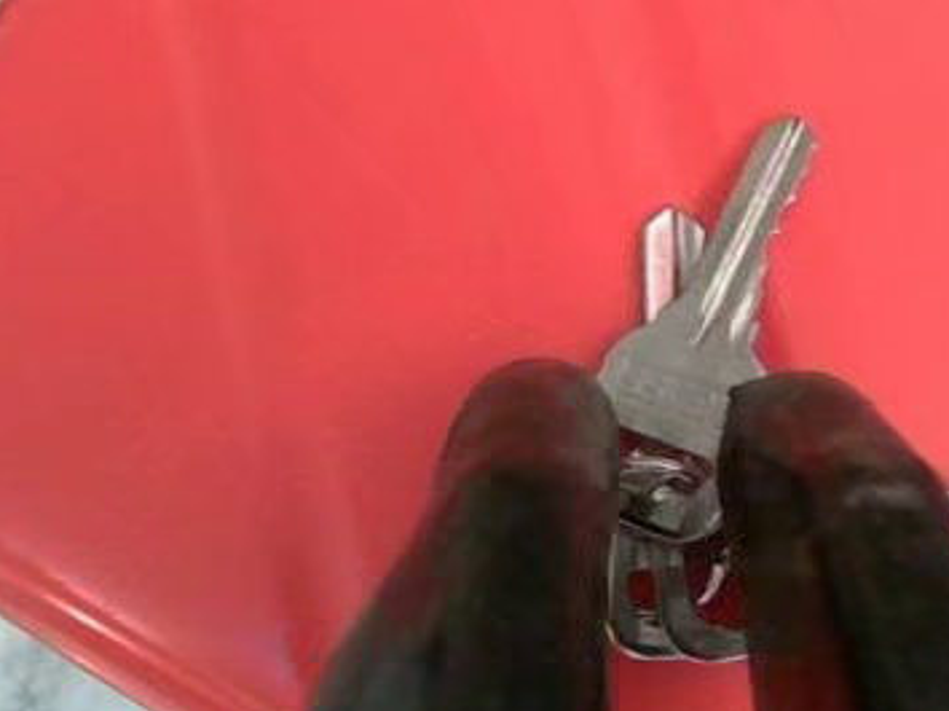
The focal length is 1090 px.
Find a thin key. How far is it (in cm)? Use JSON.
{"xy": [668, 376], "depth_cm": 12.4}
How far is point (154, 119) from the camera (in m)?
0.121
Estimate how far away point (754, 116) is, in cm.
12.3
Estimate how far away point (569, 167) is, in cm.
12.1
